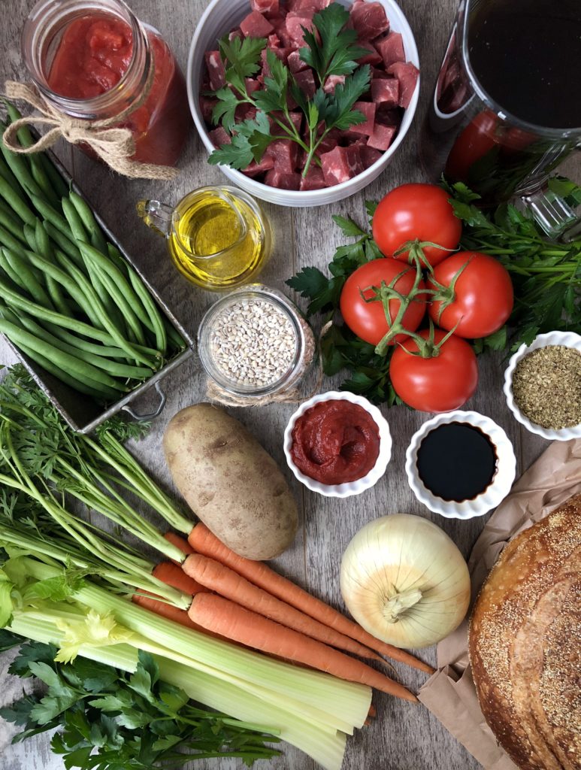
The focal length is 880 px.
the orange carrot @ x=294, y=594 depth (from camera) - 0.622 m
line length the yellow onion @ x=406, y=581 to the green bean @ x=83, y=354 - 0.256 m
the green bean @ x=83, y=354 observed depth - 0.563 m
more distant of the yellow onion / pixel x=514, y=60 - the yellow onion
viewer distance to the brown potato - 0.581 m
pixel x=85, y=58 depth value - 0.522 m
